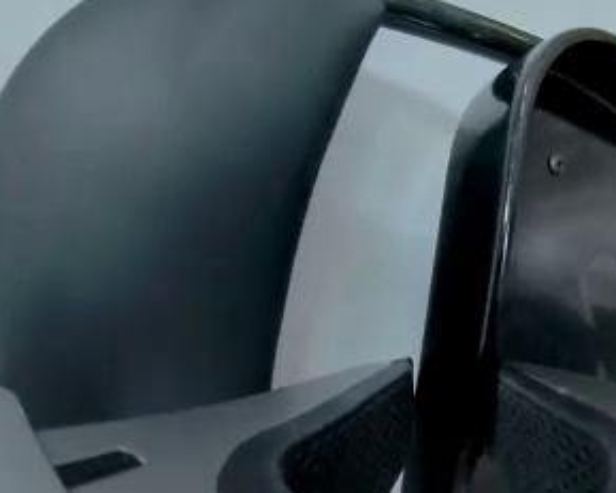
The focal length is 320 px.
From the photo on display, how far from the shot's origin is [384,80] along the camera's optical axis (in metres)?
0.226

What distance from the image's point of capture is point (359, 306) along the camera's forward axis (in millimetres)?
241

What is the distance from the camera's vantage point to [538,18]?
0.244 meters

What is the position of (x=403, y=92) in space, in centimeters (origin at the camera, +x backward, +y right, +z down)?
(-22.9, 6.9, -12.1)

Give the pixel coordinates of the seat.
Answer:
[612, 250]

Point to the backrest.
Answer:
(143, 186)

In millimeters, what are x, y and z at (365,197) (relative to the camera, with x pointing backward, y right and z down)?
(-233, 40, -35)

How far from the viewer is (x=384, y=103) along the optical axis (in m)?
0.227

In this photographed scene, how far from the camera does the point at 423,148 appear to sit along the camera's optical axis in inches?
9.25

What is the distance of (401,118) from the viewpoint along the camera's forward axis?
0.230m

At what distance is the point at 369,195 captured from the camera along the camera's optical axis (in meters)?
0.233

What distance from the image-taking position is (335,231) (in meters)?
0.232
